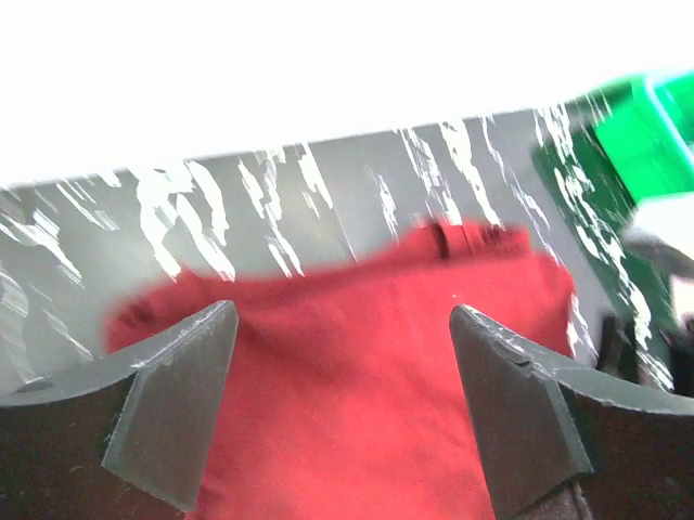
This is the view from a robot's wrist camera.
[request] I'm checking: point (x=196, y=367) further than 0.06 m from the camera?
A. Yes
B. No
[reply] A.
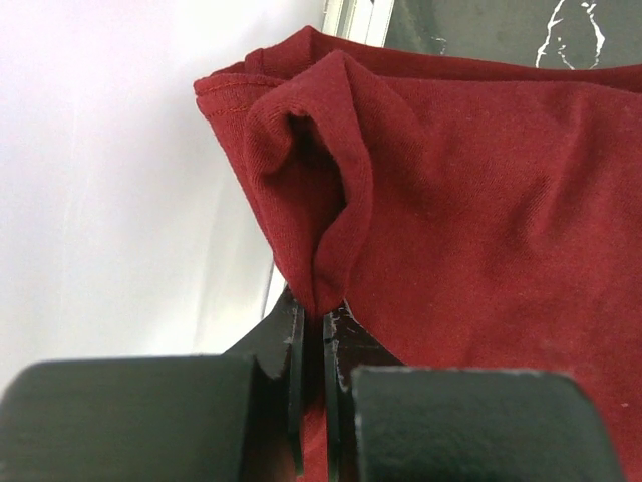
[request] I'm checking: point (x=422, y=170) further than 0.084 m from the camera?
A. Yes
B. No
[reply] A.
